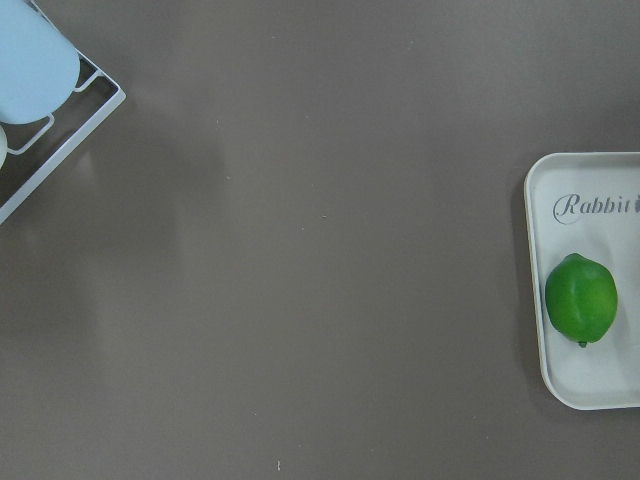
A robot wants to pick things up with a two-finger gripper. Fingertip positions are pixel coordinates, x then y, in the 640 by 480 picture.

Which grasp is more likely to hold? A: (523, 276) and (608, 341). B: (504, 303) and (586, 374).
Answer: A

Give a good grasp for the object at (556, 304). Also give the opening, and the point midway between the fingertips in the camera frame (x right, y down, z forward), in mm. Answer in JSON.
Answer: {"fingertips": [[535, 259], [605, 342]], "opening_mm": 89, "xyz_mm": [208, 48, 386]}

